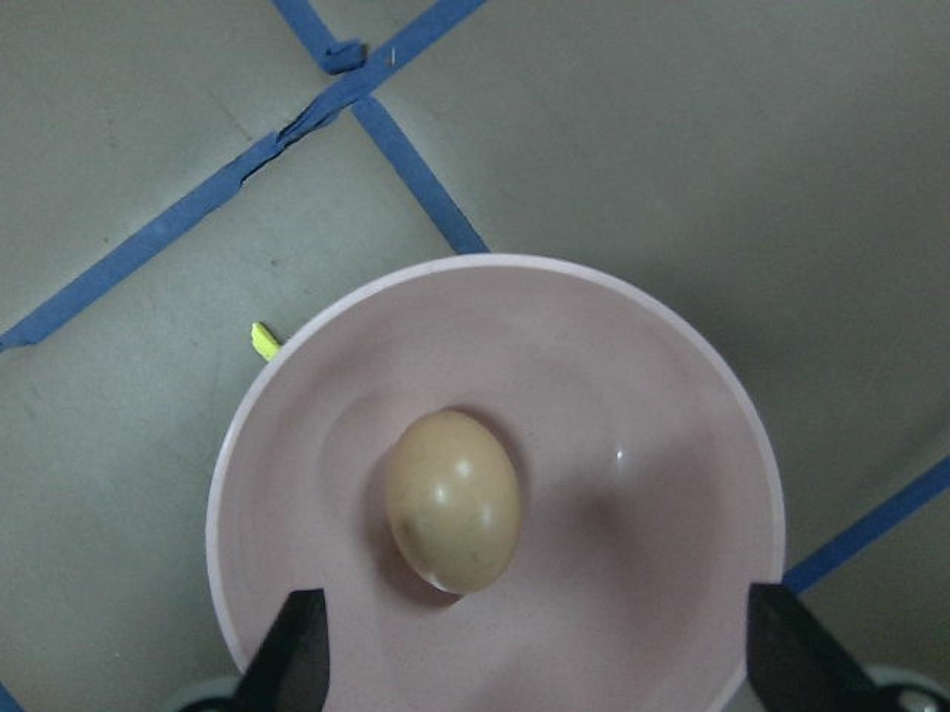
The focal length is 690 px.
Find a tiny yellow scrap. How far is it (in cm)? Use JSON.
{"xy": [261, 341], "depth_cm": 24.0}
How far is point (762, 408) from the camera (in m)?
0.248
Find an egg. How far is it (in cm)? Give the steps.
Pixel: (453, 500)
Edge pixels: (435, 413), (471, 591)
Size in pixels = √((471 − 435)² + (591 − 413)²) = 182 px
Real size ≈ 5.6 cm
Depth = focal length × real size / size in pixels = 690 × 5.6 / 182 = 21.2 cm
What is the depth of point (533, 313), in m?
0.207
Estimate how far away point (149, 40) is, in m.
0.232
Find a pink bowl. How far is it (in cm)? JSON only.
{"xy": [634, 438], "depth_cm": 22.2}
